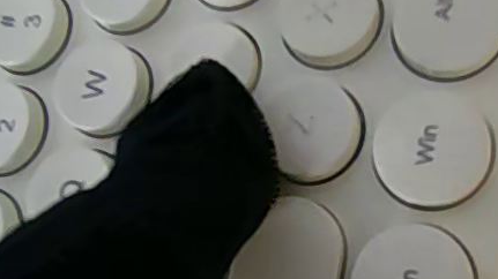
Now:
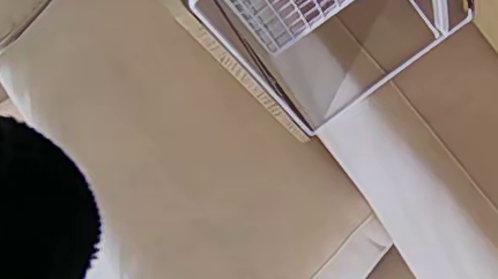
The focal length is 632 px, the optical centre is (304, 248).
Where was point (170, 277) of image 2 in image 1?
hidden
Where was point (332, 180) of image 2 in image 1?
out of view
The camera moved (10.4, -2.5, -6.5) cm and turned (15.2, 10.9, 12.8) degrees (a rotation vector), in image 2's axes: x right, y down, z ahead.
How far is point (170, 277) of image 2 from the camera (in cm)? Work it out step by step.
Match in image 1: hidden, so can't triangulate
Depth ≈ 56.0 cm
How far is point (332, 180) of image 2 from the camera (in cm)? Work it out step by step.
Match in image 1: out of view, so can't triangulate
Depth ≈ 55.3 cm
